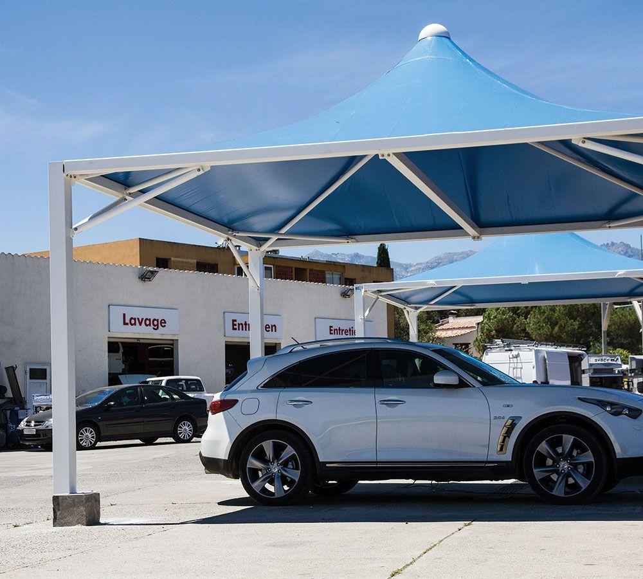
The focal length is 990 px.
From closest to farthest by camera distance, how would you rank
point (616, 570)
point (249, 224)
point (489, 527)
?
point (616, 570), point (489, 527), point (249, 224)

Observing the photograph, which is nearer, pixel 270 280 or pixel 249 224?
pixel 249 224

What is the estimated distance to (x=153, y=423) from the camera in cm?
2500

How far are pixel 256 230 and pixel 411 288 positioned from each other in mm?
8863

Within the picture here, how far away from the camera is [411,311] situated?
103 feet

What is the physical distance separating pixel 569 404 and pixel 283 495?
122 inches

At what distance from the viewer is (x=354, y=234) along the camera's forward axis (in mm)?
17922

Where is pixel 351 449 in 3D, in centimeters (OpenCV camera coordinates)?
(31, 165, 1029)

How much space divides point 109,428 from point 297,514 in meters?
15.3

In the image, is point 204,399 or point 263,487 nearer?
point 263,487

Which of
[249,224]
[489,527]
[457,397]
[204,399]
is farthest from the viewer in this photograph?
[204,399]

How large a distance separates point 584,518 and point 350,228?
367 inches

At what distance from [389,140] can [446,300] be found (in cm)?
1897

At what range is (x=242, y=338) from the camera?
41500 millimetres

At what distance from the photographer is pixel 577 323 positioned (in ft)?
226

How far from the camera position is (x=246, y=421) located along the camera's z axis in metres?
10.5

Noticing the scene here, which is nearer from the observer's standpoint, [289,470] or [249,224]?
[289,470]

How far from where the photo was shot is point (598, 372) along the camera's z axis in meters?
36.9

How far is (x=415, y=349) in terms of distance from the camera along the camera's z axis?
10.6m

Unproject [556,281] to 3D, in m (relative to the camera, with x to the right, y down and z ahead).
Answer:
(5.97, -0.20, 25.28)

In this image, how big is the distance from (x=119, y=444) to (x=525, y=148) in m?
17.4

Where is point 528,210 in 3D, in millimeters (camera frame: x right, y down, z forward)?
(3375, -1282, 16188)

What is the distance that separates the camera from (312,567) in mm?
6934
